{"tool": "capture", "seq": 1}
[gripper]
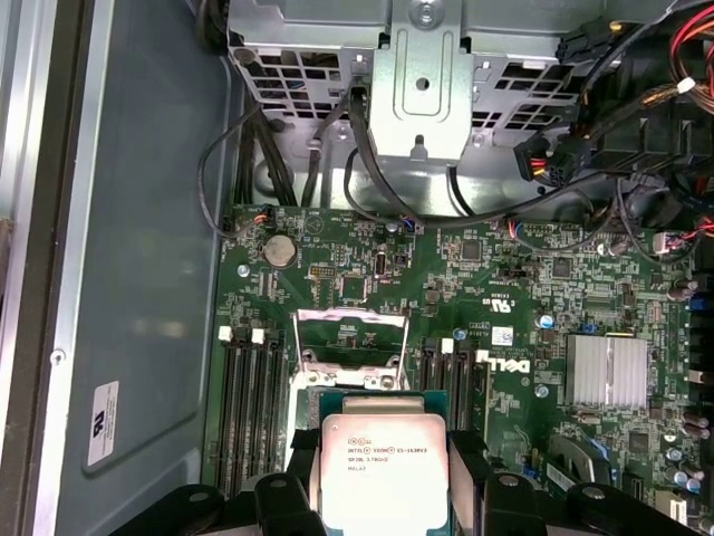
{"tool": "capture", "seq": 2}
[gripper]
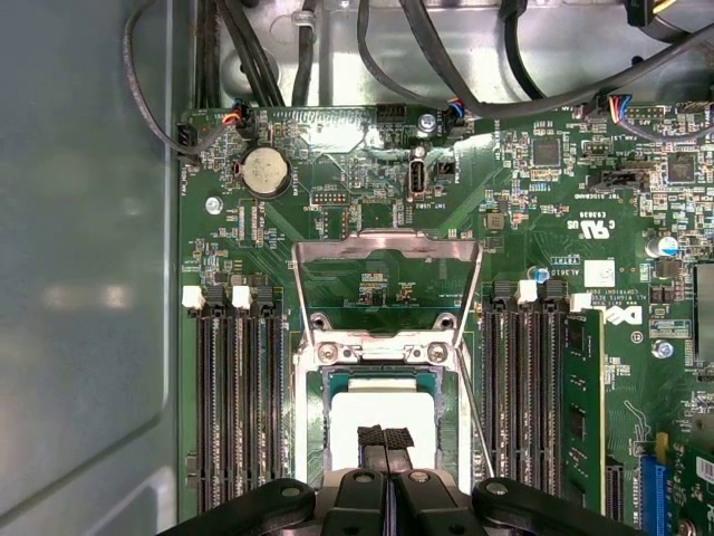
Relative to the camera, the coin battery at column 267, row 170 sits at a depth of nineteen centimetres.
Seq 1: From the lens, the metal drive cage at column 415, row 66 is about twenty-one centimetres away.
